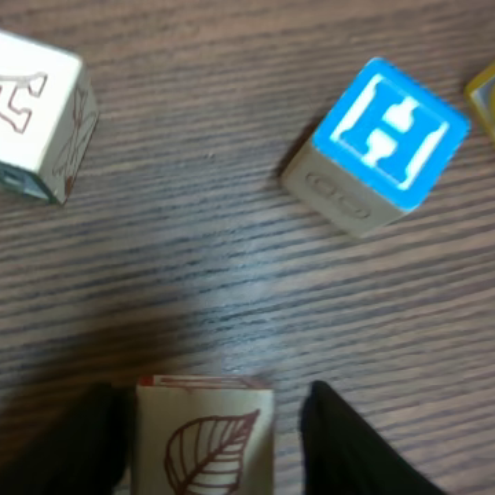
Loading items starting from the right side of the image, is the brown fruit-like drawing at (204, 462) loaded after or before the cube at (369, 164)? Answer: After.
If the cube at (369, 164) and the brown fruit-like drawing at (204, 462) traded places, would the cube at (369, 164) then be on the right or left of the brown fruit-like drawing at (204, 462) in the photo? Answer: Left.
